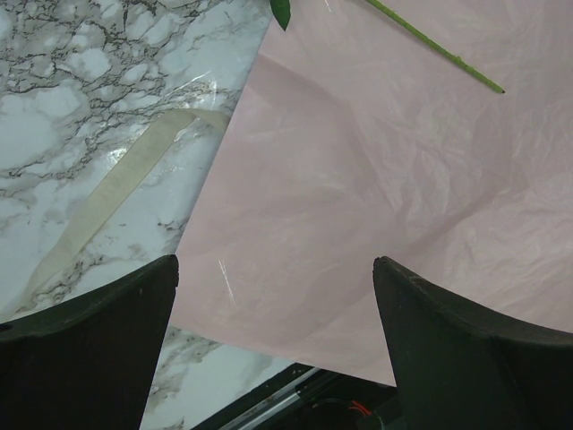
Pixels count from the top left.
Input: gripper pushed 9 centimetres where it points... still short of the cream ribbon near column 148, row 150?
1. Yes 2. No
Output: 1. Yes
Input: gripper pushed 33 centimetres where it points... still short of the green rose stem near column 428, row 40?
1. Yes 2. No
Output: 2. No
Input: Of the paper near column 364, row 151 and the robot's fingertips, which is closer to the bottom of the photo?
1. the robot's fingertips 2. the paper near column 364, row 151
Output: 1. the robot's fingertips
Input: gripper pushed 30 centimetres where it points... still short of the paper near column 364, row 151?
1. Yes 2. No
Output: 2. No
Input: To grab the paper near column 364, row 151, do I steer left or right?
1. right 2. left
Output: 1. right
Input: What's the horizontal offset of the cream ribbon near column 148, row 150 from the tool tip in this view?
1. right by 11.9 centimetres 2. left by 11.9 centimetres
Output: 2. left by 11.9 centimetres
